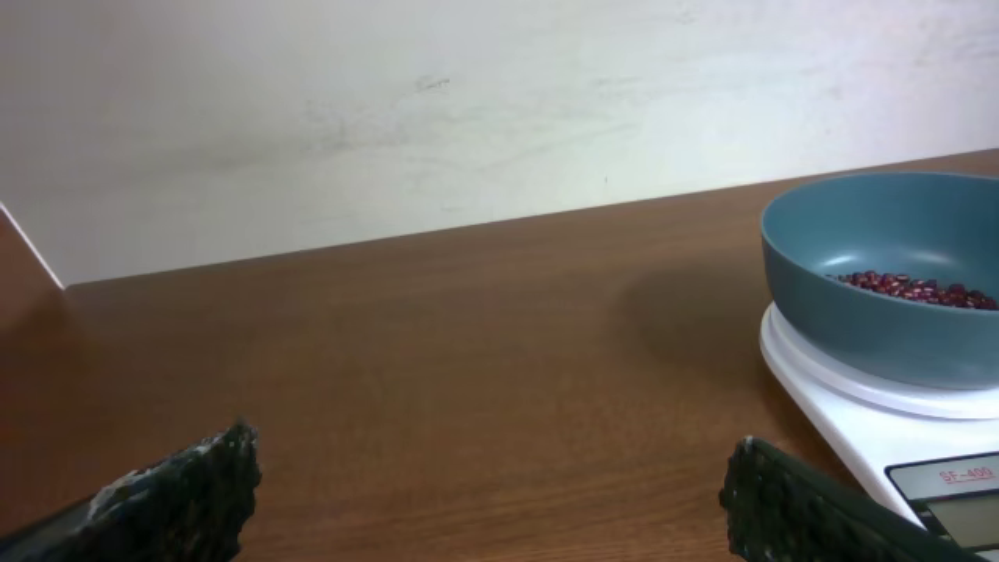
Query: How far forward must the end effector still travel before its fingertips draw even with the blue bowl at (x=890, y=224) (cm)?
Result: Approximately 26.2 cm.
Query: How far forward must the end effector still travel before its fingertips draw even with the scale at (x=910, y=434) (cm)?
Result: Approximately 12.8 cm.
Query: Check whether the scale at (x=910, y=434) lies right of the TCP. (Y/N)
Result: Y.
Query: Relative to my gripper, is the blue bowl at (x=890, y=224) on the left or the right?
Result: Right.
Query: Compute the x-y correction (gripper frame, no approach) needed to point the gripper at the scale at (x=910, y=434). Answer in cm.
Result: 21.3 cm right, 11.3 cm down.
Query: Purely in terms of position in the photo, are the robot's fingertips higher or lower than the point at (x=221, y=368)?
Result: Lower.
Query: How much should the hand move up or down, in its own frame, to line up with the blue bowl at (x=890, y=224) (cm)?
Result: 4.5 cm down.
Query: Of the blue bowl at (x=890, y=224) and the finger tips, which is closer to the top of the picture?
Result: The blue bowl at (x=890, y=224).
